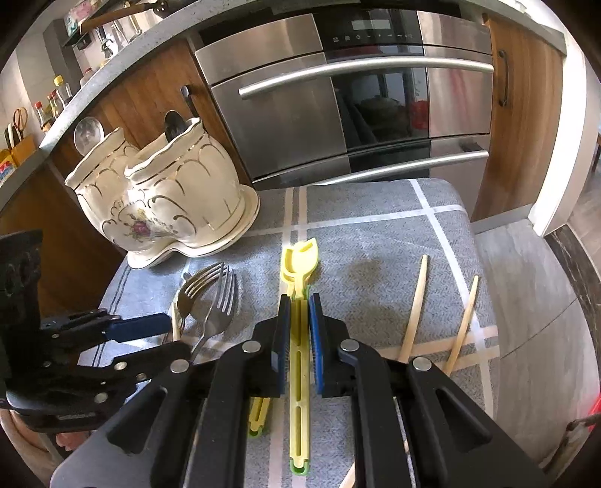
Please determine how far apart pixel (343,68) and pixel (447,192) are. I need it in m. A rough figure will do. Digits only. 0.24
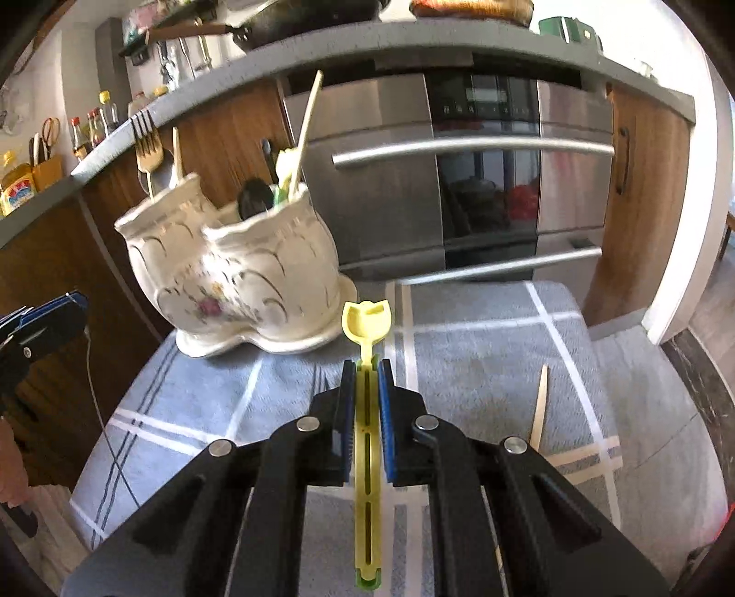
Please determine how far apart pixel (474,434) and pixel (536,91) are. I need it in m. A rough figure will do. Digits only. 0.49
